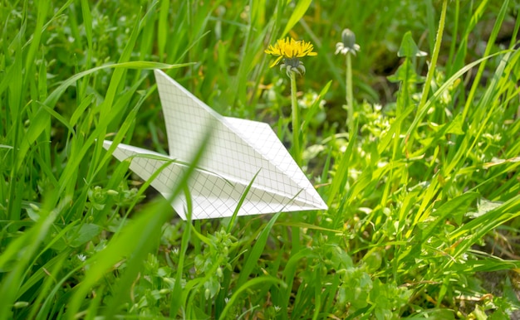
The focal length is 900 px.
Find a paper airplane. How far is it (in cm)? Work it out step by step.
Pixel: (221, 161)
Edge pixels: (105, 141), (326, 207)
Apparent size = sqrt((326 - 105)^2 + (207 - 141)^2) = 231 px
Physical size ≈ 16.6 cm
Depth = focal length * physical size / apparent size = 900 * 16.6 / 231 = 64.7 cm
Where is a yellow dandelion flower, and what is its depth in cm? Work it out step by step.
Pixel: (291, 54)
Edge pixels: (265, 52), (316, 55)
Apparent size = sqrt((316 - 265)^2 + (55 - 52)^2) = 51 px
Physical size ≈ 3.8 cm
Depth = focal length * physical size / apparent size = 900 * 3.8 / 51 = 67.1 cm
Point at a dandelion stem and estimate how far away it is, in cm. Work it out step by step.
Pixel: (295, 121)
Edge pixels: (292, 71), (298, 165)
Apparent size = sqrt((298 - 292)^2 + (165 - 71)^2) = 94 px
Physical size ≈ 7.1 cm
Depth = focal length * physical size / apparent size = 900 * 7.1 / 94 = 68.0 cm
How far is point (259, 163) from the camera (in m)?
0.633
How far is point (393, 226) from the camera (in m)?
0.673
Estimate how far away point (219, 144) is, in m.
0.660
